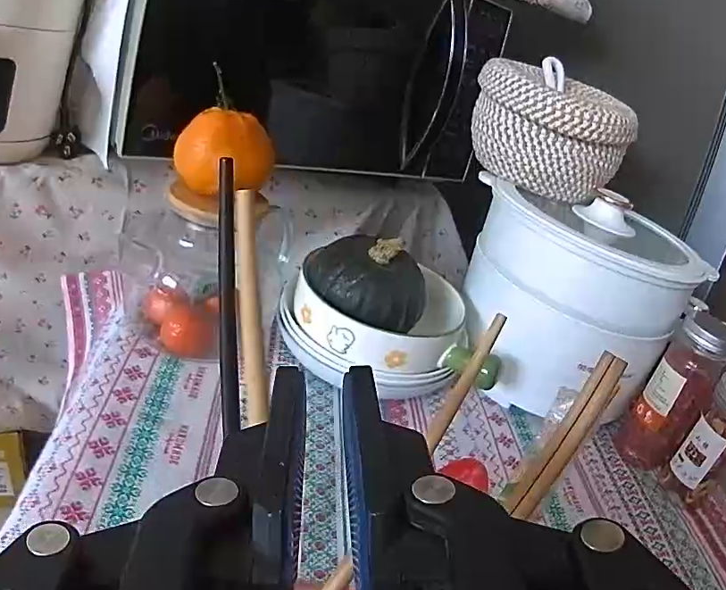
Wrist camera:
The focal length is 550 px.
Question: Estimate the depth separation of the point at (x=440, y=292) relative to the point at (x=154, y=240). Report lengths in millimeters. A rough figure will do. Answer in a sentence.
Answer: In this image, the point at (x=440, y=292) is behind the point at (x=154, y=240) by roughly 97 millimetres.

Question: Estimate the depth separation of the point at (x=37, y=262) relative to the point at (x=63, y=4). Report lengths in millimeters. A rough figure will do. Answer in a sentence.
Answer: In this image, the point at (x=37, y=262) is behind the point at (x=63, y=4) by roughly 73 millimetres.

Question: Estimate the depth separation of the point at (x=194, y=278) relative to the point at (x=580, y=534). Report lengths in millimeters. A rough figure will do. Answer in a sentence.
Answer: In this image, the point at (x=194, y=278) is behind the point at (x=580, y=534) by roughly 360 millimetres.

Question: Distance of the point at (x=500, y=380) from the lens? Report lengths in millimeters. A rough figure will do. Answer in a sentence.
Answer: In this image, the depth of the point at (x=500, y=380) is roughly 496 millimetres.

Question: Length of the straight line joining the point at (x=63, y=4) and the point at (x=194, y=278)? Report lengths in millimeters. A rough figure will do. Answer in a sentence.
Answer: Measured in 3D, the distance from the point at (x=63, y=4) to the point at (x=194, y=278) is 317 millimetres.

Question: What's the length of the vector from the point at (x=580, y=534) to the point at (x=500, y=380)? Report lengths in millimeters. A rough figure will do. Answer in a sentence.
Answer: Going straight from the point at (x=580, y=534) to the point at (x=500, y=380) covers 439 millimetres.

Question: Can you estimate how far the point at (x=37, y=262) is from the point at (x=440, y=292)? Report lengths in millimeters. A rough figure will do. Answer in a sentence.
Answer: The actual distance between the point at (x=440, y=292) and the point at (x=37, y=262) is close to 414 millimetres.

